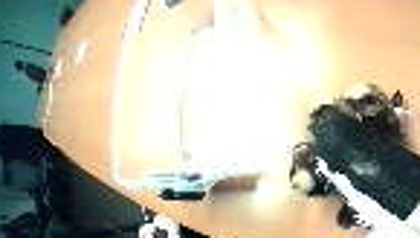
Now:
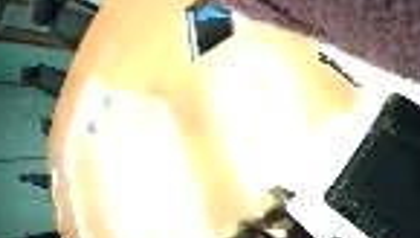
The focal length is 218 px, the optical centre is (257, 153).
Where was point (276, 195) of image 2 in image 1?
[372, 88]
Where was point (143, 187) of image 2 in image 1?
[233, 55]
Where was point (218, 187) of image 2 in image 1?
[286, 89]
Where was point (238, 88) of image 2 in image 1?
[335, 20]
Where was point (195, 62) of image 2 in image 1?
out of view
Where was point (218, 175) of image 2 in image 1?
[290, 80]
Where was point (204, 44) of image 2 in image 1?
out of view
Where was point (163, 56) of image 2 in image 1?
out of view
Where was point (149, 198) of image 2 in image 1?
[235, 67]
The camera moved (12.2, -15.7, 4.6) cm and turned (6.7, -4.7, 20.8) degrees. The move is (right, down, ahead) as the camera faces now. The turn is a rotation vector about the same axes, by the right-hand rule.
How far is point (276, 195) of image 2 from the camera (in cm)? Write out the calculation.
In image 1: (372, 88)
Lens distortion: too large to triangulate
Depth by eye ≈ 23.1 cm
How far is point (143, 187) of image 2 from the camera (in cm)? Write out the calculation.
In image 1: (233, 55)
Lens distortion: too large to triangulate
Depth by eye ≈ 32.1 cm
